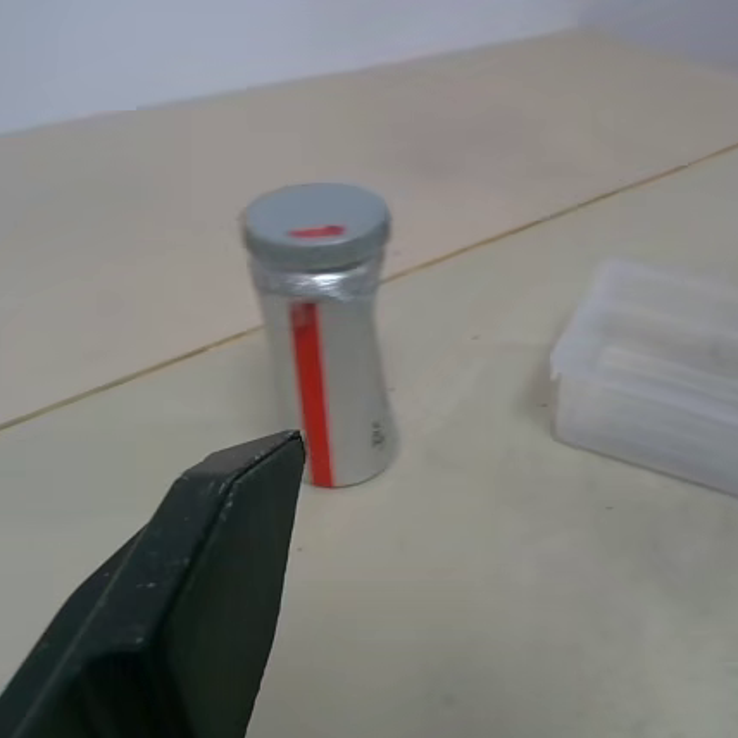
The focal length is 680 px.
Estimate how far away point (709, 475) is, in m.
0.27
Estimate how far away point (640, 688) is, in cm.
20.7
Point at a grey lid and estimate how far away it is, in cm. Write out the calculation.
Location: (307, 225)
Edges: (243, 226), (388, 226)
Apparent span = 388 - 243 = 145 px
True span ~ 4.8 cm
Depth = focal length * true span / apparent span = 680 * 4.8 / 145 = 22.5 cm
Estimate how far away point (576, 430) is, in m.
0.29
